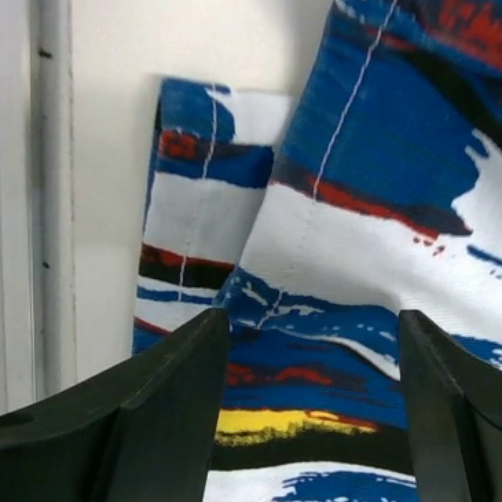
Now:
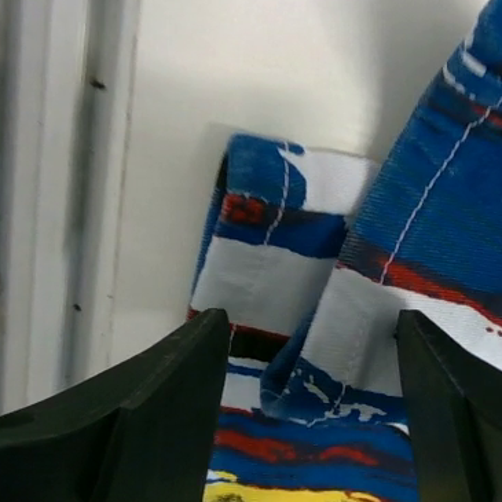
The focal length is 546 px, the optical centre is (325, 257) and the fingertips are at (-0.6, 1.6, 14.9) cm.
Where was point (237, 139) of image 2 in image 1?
[166, 81]
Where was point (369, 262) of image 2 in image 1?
[299, 184]
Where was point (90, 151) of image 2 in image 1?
[43, 116]
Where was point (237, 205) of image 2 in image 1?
[172, 140]
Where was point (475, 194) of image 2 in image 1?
[385, 114]
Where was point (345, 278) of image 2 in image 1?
[280, 202]
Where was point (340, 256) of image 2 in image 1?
[271, 181]
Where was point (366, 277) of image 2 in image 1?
[299, 200]
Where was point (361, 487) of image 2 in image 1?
[319, 406]
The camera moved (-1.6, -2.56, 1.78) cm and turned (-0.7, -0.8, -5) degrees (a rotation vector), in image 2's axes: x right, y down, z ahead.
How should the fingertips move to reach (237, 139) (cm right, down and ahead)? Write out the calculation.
Match in image 1: (166, 81)
Lens distortion: small
With the camera's turn undone = (166, 81) rotated by (0.7, 0.8, 5) degrees = (190, 61)
Parallax in y = 61 - 139 = -78 px
Pixels from centre = 61 - 257 = -196 px
Depth = (focal length · move down - pixels from centre · move ahead) / parallax = (546 · (-2.56) - (-196) · 1.78) / (-78) = (-1397.76 - (-348.88)) / (-78) = -1048.88 / (-78) = 13.4 cm
Right of the camera = (x - centre x) · depth / focal length = (237 - 325) · 13.4 / 546 = -2.2 cm
Down from the camera = (y - centre y) · depth / focal length = (139 - 257) · 13.4 / 546 = -2.9 cm
Offset = (right, down, depth) - fingertips = (-2.2, -2.9, 13.4) - (-0.6, 1.6, 14.9) = (-1.6, -4.5, -1.5) cm
Between the fingers? no
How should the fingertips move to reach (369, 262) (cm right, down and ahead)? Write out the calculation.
Match in image 1: (299, 184)
Lens distortion: small
With the camera's turn undone = (299, 184) rotated by (0.7, 0.8, 5) degrees = (313, 176)
Parallax in y = 176 - 262 = -86 px
Pixels from centre = 176 - 257 = -81 px
Depth = (focal length · move down - pixels from centre · move ahead) / parallax = (546 · (-2.56) - (-81) · 1.78) / (-86) = (-1397.76 - (-144.18)) / (-86) = -1253.58 / (-86) = 14.6 cm
Right of the camera = (x - centre x) · depth / focal length = (369 - 325) · 14.6 / 546 = 1.2 cm
Down from the camera = (y - centre y) · depth / focal length = (262 - 257) · 14.6 / 546 = 0.1 cm
Offset = (right, down, depth) - fingertips = (1.2, 0.1, 14.6) - (-0.6, 1.6, 14.9) = (1.8, -1.5, -0.3) cm
Between the fingers? maybe
